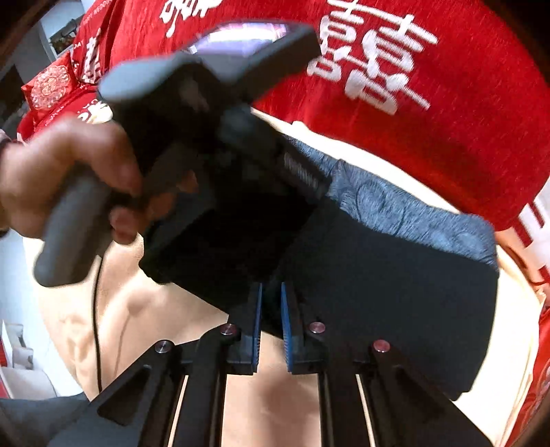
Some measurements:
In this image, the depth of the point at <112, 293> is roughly 0.173 meters.
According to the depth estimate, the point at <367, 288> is 0.125 meters from the camera.
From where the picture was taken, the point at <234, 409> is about 0.127 meters away.
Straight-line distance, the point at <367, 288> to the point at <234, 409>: 0.142 meters.
